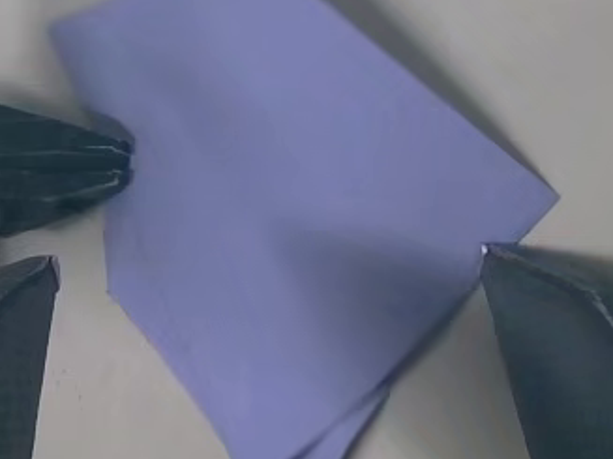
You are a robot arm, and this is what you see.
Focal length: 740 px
From where the picture was taken, the surface at (383, 244) is about 11.8 centimeters away.
Seen from the camera, the surface at (237, 362) lies at a depth of 13.4 centimeters.
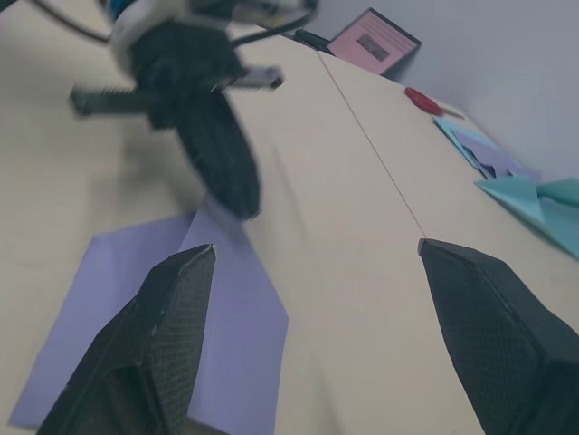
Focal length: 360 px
From where the picture was taken, the surface at (457, 348) is about 8.0 centimeters away.
Seen from the camera, the surface at (185, 74) lies at a depth of 16.3 centimeters.
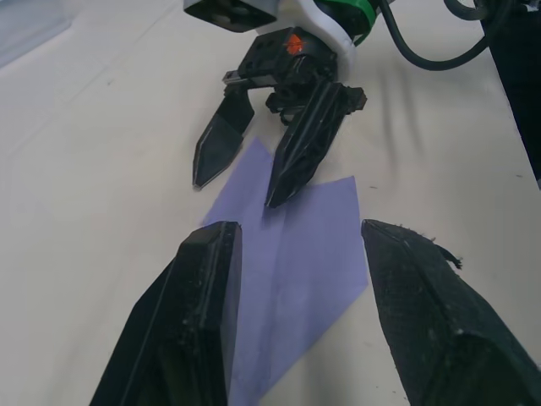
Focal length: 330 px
From where the picture was taken, the surface at (226, 80) is about 22.3 centimeters away.
Seen from the camera, the surface at (314, 379) lies at a depth of 14.8 centimeters.
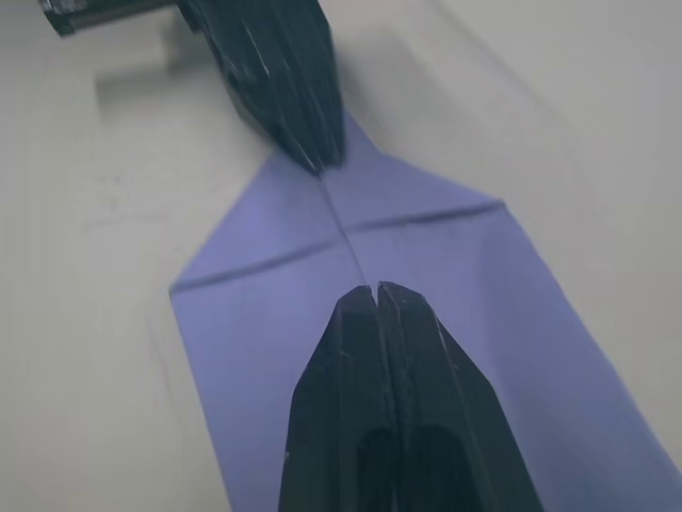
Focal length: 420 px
From where the picture was taken, the surface at (195, 109) is about 14.3 centimeters away.
Seen from the camera, the surface at (161, 206) lies at a depth of 11.8 centimeters.
